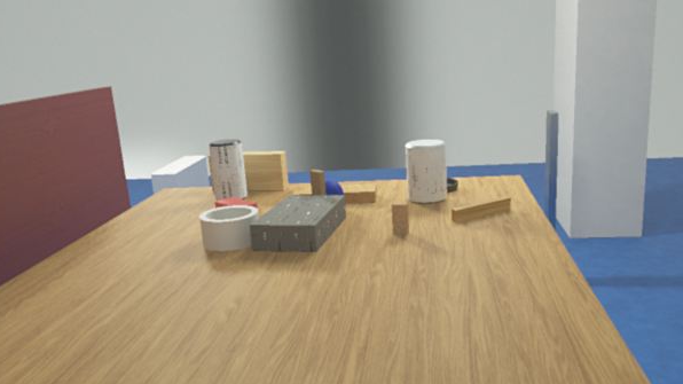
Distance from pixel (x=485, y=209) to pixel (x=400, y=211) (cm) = 17.0
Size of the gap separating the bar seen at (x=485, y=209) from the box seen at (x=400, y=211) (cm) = 8.9
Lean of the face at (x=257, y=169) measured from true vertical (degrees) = 0
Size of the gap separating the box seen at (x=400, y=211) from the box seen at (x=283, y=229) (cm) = 10.0
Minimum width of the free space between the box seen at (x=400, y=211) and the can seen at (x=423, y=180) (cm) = 17.2
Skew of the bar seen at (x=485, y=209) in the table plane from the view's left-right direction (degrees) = 30
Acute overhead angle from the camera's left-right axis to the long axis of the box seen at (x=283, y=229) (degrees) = 76
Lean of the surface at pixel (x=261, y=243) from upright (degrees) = 0
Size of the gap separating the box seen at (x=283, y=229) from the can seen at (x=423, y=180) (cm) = 14.6
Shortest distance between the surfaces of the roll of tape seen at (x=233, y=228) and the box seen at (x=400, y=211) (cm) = 21.6
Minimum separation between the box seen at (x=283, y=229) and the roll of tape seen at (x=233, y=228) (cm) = 0.7
